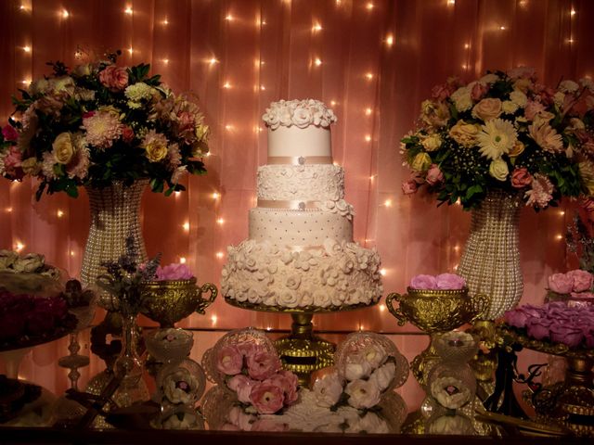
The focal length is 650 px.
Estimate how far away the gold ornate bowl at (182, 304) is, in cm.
197.3
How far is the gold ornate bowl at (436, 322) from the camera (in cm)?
193.5
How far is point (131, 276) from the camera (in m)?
1.634
